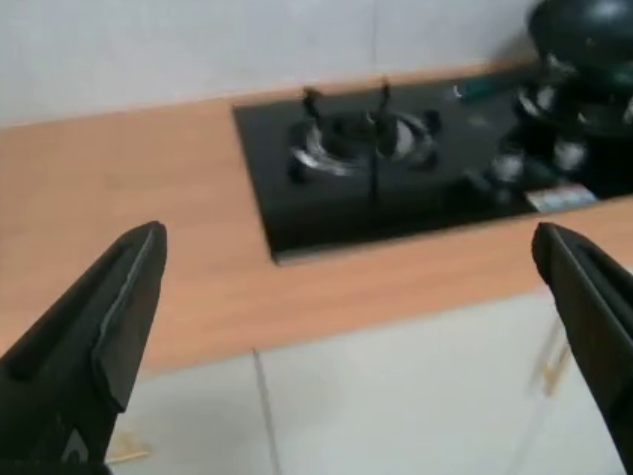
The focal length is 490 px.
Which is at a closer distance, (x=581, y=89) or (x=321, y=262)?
(x=321, y=262)

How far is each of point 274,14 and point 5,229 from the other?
1.734ft

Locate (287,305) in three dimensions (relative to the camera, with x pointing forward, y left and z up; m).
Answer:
(0.458, 0.026, -0.064)

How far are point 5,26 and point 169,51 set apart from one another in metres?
0.236

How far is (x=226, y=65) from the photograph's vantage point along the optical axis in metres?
0.852

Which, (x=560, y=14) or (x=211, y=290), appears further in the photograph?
(x=560, y=14)

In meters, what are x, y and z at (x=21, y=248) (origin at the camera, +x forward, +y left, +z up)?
(0.524, 0.316, -0.012)

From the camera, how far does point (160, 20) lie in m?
0.780

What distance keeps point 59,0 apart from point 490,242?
2.297ft

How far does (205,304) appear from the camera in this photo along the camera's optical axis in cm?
45.8

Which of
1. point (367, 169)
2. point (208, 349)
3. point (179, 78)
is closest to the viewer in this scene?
point (208, 349)

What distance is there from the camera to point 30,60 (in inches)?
30.44

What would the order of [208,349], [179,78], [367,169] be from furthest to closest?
1. [179,78]
2. [367,169]
3. [208,349]

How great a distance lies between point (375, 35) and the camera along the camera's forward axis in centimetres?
88.4

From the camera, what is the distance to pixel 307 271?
0.486 m

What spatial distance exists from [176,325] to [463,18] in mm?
777

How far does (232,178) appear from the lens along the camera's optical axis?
0.603 m

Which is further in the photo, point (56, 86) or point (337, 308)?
point (56, 86)

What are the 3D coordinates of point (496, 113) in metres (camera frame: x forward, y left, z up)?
(0.705, -0.258, 0.178)

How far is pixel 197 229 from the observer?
534mm

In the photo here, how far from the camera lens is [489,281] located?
47.8 cm

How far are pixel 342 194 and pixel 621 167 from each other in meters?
0.361

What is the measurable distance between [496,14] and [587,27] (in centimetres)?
19.2
